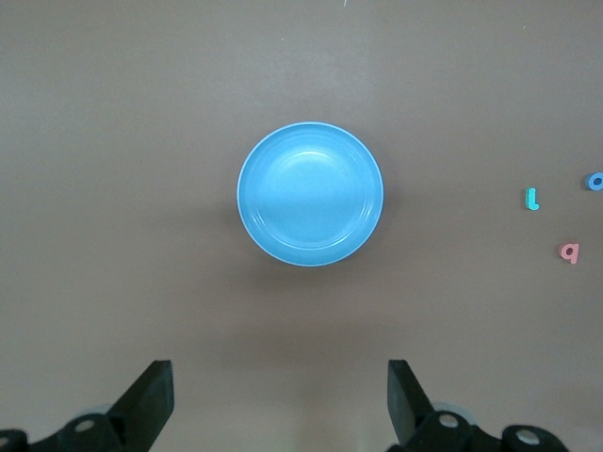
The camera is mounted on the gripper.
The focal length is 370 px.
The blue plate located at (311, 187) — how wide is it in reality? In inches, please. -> Best guess: 7.7 in.
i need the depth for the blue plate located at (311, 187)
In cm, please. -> I'd estimate 50.7 cm.
